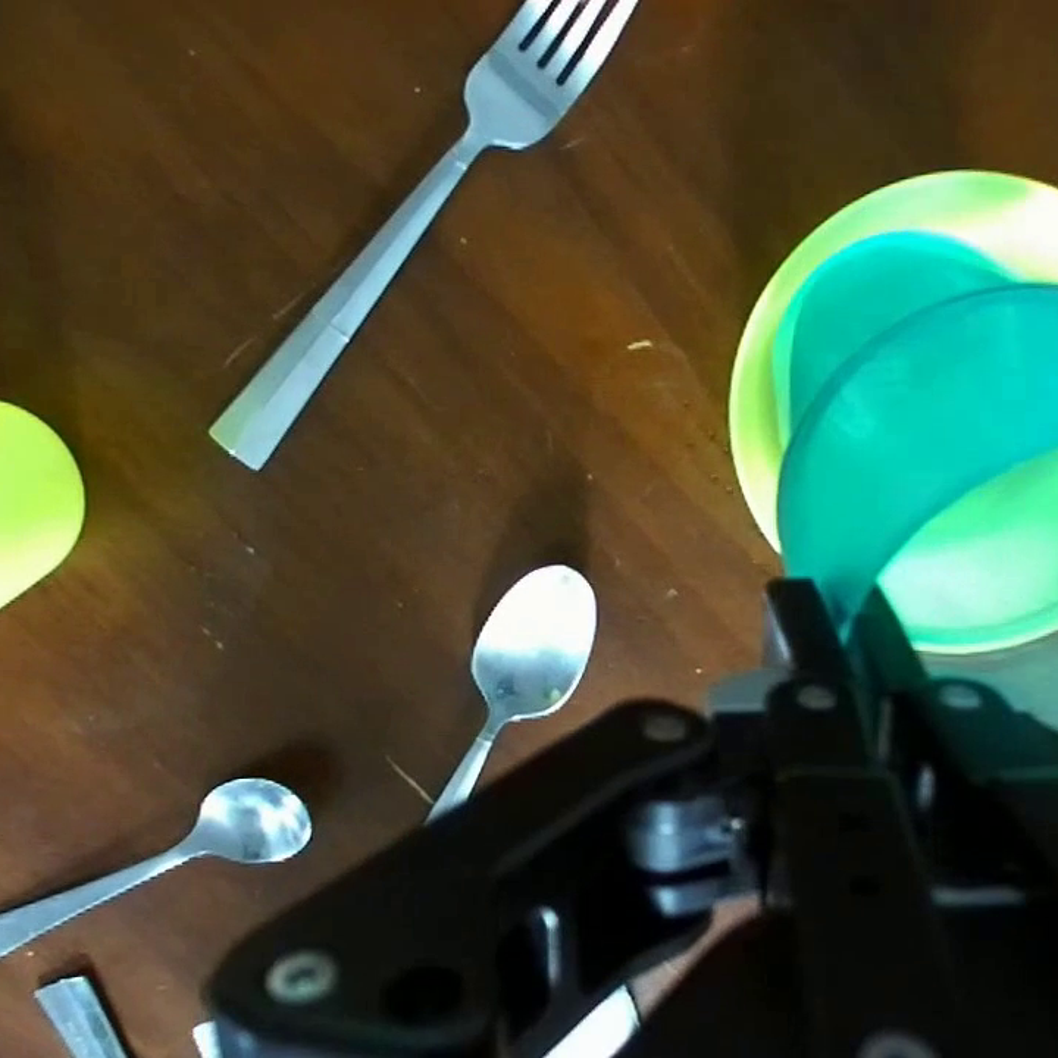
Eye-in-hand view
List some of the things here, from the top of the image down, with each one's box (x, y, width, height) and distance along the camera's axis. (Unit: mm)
1. silver metal fork: [210, 0, 428, 470], 310 mm
2. silver utensil handle: [210, 132, 273, 338], 330 mm
3. silver metal spoon: [426, 566, 171, 257], 334 mm

